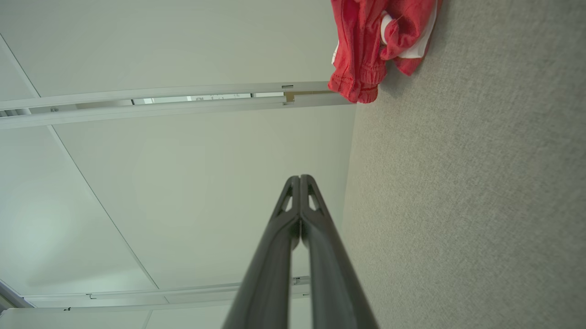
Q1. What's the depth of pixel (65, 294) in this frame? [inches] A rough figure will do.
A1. 44 inches

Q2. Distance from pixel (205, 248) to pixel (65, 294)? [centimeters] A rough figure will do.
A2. 85 centimeters

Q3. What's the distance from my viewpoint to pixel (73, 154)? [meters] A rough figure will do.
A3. 0.71 meters

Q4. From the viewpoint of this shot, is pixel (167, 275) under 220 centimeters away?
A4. yes

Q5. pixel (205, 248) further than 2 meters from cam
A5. no

